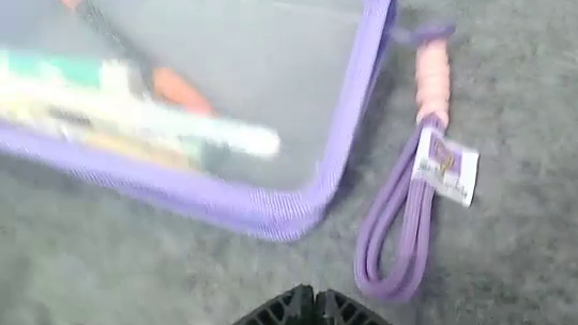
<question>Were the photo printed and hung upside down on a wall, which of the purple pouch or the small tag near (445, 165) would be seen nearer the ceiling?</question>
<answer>the small tag</answer>
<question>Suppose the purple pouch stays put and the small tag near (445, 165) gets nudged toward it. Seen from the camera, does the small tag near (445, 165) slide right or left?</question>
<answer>left</answer>
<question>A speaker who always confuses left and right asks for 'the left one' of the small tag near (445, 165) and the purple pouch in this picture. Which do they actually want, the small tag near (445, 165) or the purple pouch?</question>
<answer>the small tag</answer>
